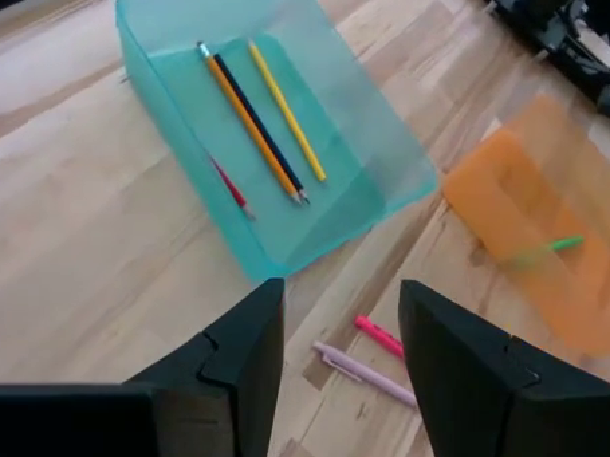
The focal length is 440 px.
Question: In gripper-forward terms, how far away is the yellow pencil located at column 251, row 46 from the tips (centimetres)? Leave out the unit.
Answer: 38.8

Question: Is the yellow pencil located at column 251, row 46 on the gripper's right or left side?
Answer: left

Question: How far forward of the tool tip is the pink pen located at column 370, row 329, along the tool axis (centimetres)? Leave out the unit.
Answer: 22.8

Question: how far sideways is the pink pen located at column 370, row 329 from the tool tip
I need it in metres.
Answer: right by 0.042

